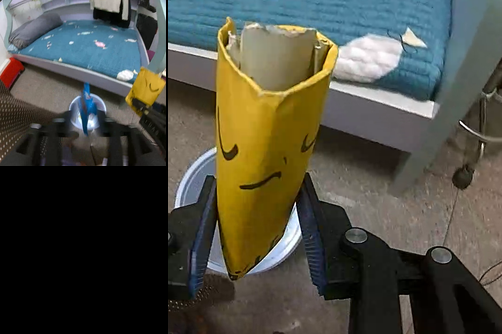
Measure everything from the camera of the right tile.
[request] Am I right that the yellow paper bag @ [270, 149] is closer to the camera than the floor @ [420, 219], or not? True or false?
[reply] True.
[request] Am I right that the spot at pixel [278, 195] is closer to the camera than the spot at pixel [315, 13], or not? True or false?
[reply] True.
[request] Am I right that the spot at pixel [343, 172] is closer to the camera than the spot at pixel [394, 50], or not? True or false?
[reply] False.
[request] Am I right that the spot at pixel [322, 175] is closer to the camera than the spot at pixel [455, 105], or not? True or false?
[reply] False.
